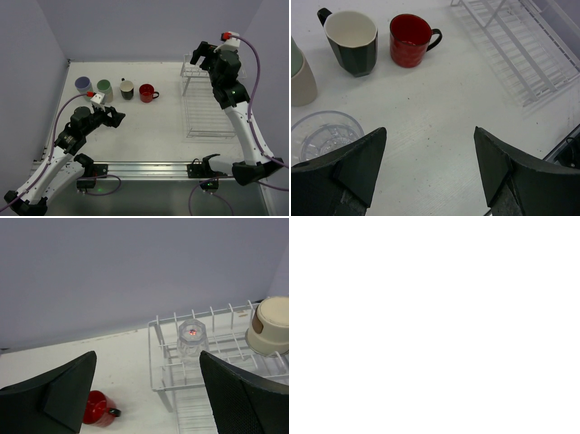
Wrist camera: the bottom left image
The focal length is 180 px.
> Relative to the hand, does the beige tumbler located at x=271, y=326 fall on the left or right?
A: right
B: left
A
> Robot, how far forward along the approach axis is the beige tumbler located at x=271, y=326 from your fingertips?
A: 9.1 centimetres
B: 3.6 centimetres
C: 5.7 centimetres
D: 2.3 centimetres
A
